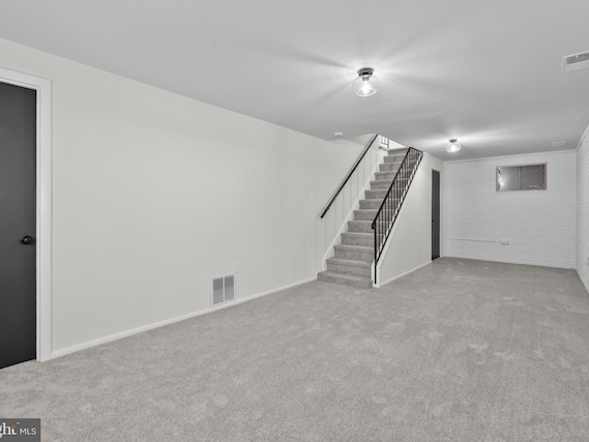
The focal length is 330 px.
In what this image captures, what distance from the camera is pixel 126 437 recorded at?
1744 millimetres

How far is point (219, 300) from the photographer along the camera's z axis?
12.8 ft

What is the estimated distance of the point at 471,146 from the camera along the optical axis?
5.98 metres

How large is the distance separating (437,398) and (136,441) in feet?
5.77

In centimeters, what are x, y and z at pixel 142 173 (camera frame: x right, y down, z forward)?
(-145, -46, 317)

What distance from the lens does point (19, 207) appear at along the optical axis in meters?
2.54

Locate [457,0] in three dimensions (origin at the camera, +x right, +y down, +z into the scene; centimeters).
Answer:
(91, -124, 182)

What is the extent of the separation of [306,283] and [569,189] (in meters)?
5.61

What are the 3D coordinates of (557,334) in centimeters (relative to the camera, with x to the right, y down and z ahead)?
(247, 107, 304)

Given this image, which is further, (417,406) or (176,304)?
(176,304)

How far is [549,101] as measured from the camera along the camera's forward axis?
3.48 m

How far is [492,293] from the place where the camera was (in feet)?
14.8

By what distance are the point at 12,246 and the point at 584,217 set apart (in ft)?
23.5

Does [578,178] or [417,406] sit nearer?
[417,406]

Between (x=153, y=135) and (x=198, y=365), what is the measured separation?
2.18m

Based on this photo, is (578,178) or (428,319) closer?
(428,319)

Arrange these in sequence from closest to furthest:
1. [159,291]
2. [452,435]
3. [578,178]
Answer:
1. [452,435]
2. [159,291]
3. [578,178]

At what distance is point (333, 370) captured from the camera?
7.97ft

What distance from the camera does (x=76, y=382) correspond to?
228 centimetres

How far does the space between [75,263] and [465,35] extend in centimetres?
342

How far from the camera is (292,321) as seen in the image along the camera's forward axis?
347 centimetres

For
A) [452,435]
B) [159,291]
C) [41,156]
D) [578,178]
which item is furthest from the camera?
[578,178]

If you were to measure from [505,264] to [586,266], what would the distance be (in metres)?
2.09
